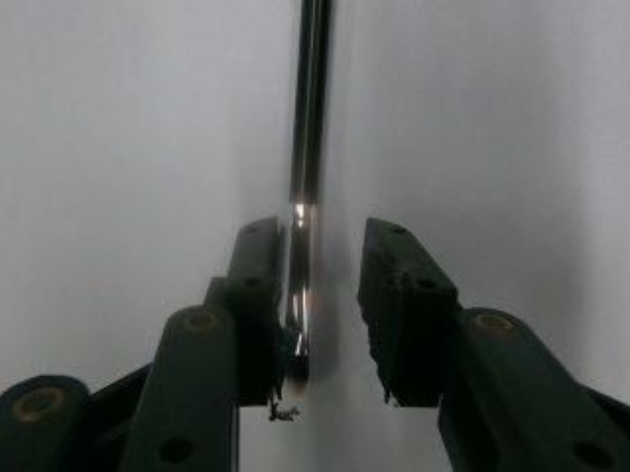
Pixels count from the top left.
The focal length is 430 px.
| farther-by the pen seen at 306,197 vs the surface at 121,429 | 5.5cm. |
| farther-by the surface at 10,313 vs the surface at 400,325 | 4.0cm. |
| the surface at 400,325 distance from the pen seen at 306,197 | 5.2cm. |
